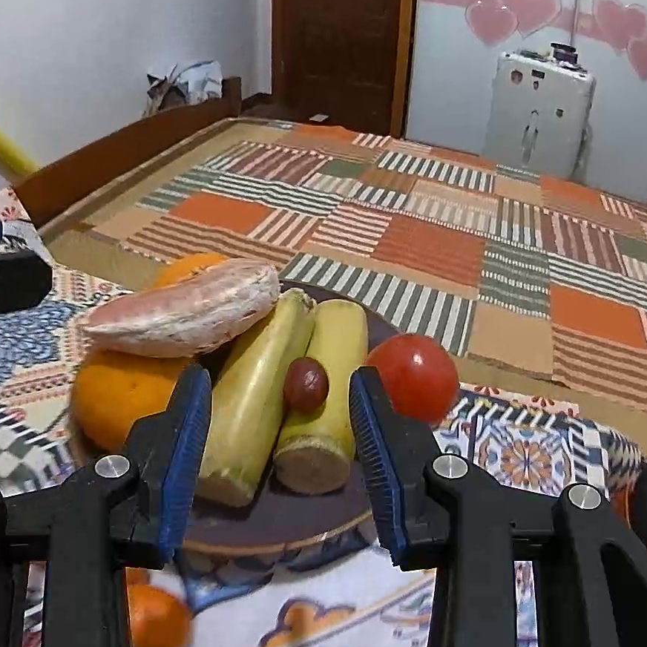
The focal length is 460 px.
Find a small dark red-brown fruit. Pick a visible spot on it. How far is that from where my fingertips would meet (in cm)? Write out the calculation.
Where the fingertips would meet: pixel (279, 396), depth ~ 12.9 cm
Small dark red-brown fruit: pixel (308, 385), depth ~ 19.6 cm
Forward = object depth - fingertip depth = 19.6 - 12.9 = 6.7 cm
Right of the fingertips ~ 1.3 cm
Down from the fingertips ~ 1.4 cm
Distance = sqrt(forward**2 + right**2 + down**2) = sqrt(6.7**2 + 1.3**2 + 1.4**2) = 7.0 cm
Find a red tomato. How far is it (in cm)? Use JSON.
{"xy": [419, 375], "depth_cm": 19.3}
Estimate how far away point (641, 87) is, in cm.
134.9
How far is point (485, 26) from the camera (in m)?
1.584
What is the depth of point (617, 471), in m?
0.246
